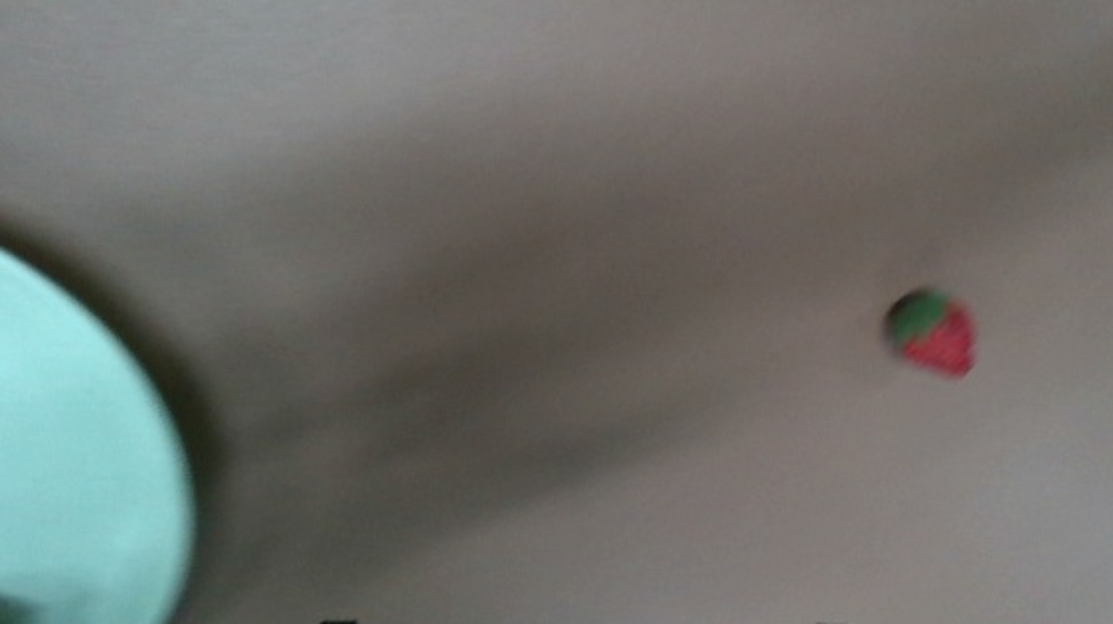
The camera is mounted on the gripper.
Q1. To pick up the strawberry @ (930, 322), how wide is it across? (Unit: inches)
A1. 1.4

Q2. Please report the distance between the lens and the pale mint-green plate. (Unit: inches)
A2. 9.8

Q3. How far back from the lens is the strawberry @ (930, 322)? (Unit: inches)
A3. 12.8

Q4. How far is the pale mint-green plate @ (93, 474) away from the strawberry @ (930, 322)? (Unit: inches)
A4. 12.5

